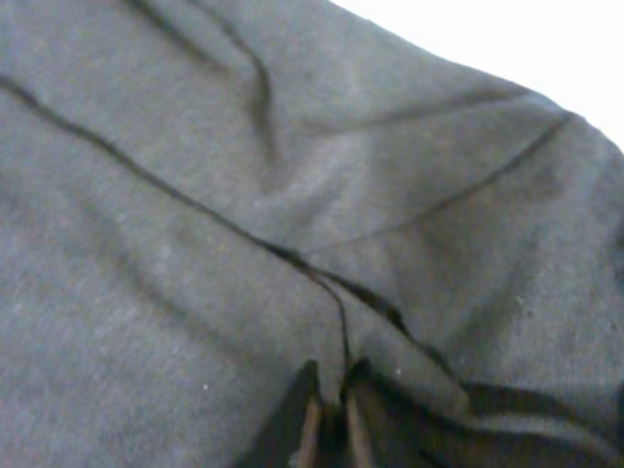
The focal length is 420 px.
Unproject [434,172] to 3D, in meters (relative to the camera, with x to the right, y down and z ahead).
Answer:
(0.029, -0.014, 0.097)

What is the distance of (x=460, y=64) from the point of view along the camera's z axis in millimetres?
98

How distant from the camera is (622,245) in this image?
90 millimetres

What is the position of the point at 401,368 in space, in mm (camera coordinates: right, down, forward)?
(19, 28, 88)

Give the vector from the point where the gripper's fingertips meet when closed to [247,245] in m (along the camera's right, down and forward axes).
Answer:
(-0.019, -0.032, 0.002)

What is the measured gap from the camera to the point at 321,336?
0.299 feet

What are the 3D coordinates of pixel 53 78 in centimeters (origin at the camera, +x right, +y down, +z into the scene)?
(-6.2, -3.8, 10.4)

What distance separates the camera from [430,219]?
0.10 m

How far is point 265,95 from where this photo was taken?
0.330ft

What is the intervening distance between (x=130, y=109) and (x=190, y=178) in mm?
23

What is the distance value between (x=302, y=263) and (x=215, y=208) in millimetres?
23

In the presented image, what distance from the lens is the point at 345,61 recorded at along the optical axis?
0.328 ft

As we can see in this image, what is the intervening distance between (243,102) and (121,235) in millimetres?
42

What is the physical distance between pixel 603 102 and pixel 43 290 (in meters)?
0.13

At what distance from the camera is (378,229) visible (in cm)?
9.4

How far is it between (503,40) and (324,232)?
0.06 metres

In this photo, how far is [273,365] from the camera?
3.58 inches

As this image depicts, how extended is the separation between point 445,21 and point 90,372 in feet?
0.37

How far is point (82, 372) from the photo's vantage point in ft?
0.30

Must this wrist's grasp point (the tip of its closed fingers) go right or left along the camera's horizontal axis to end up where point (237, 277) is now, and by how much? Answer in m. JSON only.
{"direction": "left", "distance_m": 0.021}

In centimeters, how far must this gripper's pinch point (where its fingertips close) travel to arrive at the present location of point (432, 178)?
5.3
